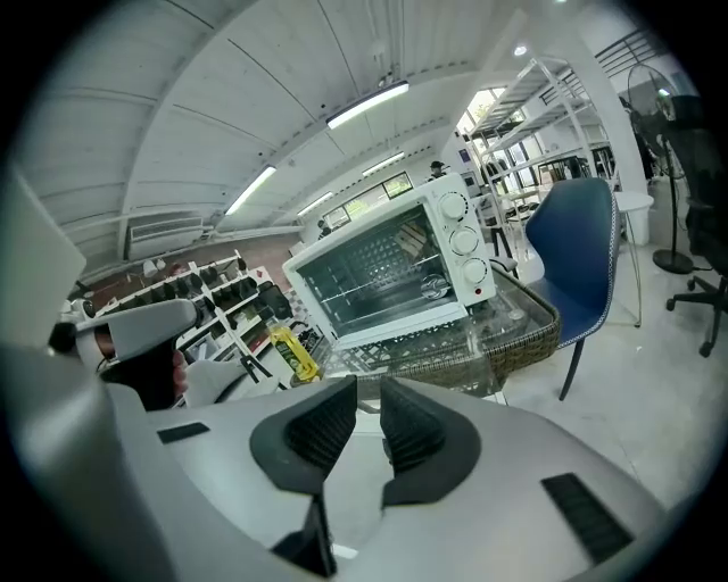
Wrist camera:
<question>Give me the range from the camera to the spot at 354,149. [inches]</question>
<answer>127.6</answer>
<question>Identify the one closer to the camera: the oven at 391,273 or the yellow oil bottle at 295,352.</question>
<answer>yellow oil bottle</answer>
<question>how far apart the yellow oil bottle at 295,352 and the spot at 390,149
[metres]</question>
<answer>4.807</answer>
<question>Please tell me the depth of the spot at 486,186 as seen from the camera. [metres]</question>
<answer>4.391</answer>
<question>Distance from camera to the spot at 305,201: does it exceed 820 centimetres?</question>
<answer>Nope</answer>
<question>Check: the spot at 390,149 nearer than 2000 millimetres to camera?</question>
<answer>Nope</answer>
